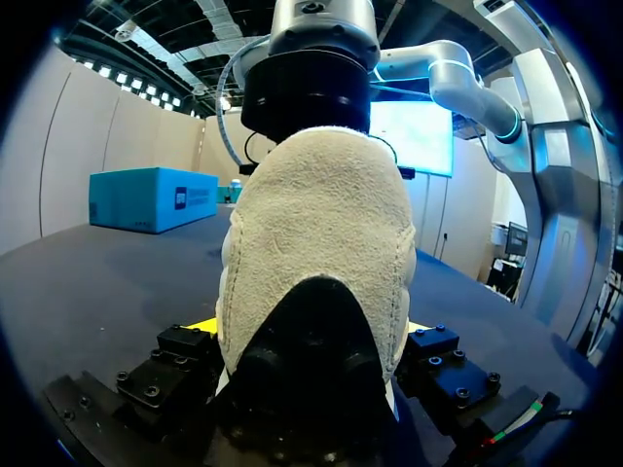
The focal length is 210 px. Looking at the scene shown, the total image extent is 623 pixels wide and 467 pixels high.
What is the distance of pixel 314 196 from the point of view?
6.4cm

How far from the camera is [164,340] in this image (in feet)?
0.193

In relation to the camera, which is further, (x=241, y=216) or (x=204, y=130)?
(x=204, y=130)

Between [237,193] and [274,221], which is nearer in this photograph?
[274,221]

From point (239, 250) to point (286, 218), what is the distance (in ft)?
0.062

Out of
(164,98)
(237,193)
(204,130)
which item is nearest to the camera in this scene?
(237,193)

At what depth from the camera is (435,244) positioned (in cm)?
212.1

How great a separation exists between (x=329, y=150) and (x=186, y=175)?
1.665 feet

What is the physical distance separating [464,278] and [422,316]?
0.214m

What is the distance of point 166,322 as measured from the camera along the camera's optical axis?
125 millimetres

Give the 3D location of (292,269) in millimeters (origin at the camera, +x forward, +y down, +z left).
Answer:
(60, 9, 5)

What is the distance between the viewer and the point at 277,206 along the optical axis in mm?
65

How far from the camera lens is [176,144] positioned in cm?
205.1

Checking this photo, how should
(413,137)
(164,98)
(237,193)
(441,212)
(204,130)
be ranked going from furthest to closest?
(164,98), (204,130), (441,212), (237,193), (413,137)

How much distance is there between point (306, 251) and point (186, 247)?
322 mm

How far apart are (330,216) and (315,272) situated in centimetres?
1.8

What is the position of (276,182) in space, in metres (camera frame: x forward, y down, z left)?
(0.066, -0.018, 0.011)

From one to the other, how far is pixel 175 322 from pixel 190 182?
0.454 meters

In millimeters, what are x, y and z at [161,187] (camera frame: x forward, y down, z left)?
(337, -106, 309)

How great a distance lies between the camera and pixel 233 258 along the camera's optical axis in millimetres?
66

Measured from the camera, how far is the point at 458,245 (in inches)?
81.38

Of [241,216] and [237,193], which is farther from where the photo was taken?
[237,193]

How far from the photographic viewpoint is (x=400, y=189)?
0.069m
